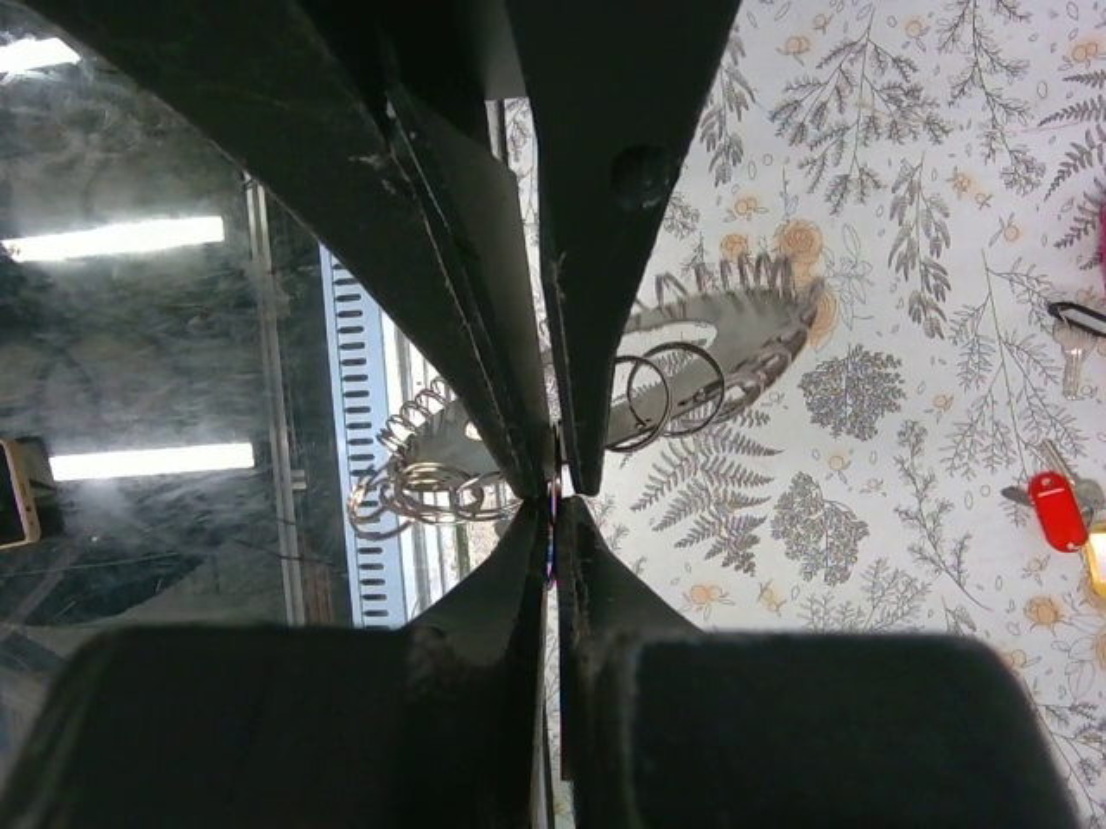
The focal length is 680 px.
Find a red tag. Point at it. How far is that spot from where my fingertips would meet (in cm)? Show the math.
Where the fingertips would meet: at (556, 507), depth ~ 14.9 cm
Red tag: at (1049, 491), depth ~ 40.4 cm
Ahead = object depth - fingertip depth = 40.4 - 14.9 = 25.5 cm
Right of the fingertips ~ 29.7 cm
Down from the fingertips ~ 2.3 cm
Straight-line distance = sqrt(ahead**2 + right**2 + down**2) = sqrt(25.5**2 + 29.7**2 + 2.3**2) = 39.2 cm
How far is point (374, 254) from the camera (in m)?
0.09
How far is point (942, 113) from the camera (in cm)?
39.9
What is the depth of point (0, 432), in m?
0.51
